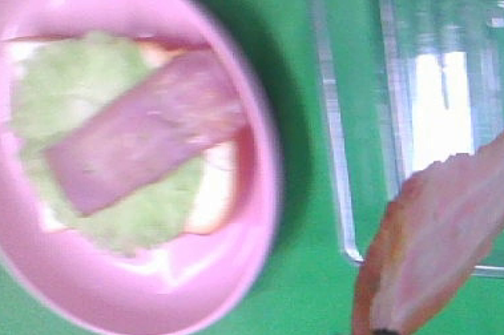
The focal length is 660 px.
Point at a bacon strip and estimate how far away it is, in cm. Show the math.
Location: (184, 108)
Endpoints: (123, 95), (168, 172)
Size in pixels = sqrt((168 - 123)^2 + (172 - 95)^2) = 89 px
Real size ≈ 4.3 cm
Distance = focal length * real size / size in pixels = 660 * 4.3 / 89 = 31.9 cm
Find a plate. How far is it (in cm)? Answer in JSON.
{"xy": [176, 287], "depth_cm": 37.1}
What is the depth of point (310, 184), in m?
0.332
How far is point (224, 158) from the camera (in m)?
0.318
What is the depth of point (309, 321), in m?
0.357
